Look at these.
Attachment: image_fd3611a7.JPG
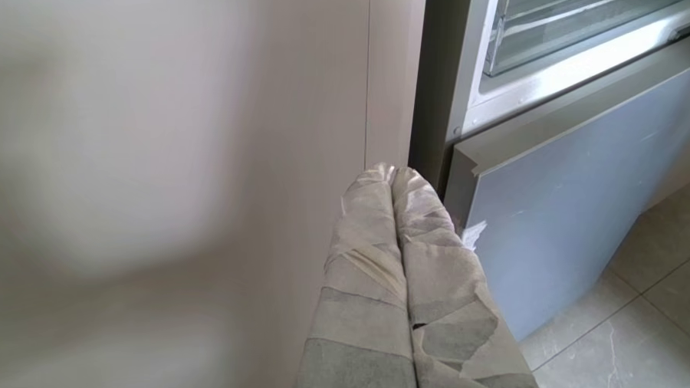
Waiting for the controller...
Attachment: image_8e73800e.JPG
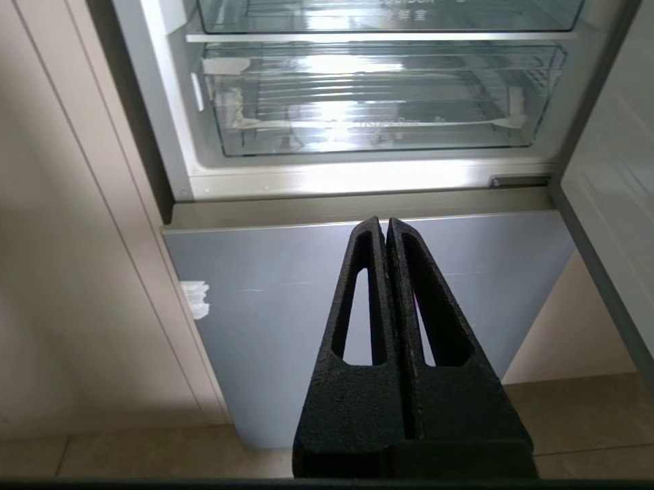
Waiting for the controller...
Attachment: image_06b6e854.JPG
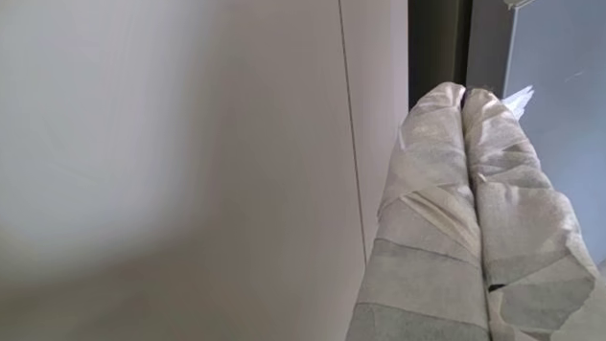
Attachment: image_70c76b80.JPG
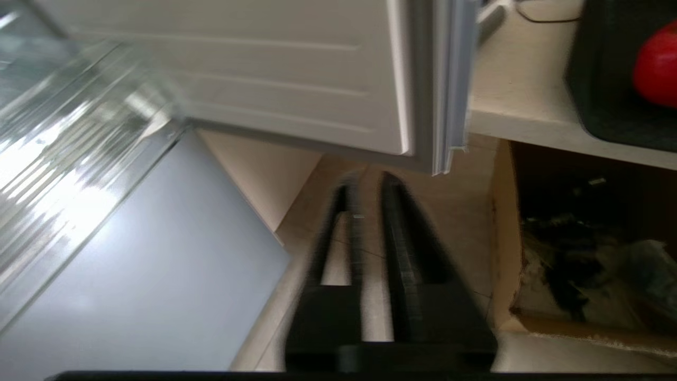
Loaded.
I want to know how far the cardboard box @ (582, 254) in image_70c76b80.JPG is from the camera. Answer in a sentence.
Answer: I'd estimate 0.99 meters.
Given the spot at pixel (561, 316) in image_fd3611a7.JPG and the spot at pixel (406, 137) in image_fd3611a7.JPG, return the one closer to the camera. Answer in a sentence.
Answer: That would be the spot at pixel (406, 137) in image_fd3611a7.JPG.
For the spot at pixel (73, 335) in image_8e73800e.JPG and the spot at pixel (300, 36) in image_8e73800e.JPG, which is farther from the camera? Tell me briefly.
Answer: The spot at pixel (73, 335) in image_8e73800e.JPG, by depth.
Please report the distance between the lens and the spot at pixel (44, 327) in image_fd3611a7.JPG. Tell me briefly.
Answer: Looks like 0.48 meters.
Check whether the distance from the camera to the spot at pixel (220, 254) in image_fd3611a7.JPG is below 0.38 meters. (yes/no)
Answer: no
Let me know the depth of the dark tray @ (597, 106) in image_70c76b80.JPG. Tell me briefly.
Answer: About 0.38 meters from the camera.
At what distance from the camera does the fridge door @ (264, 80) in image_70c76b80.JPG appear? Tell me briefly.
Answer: 0.41 meters.
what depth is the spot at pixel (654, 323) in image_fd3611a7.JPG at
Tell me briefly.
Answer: 1.33 meters or so.
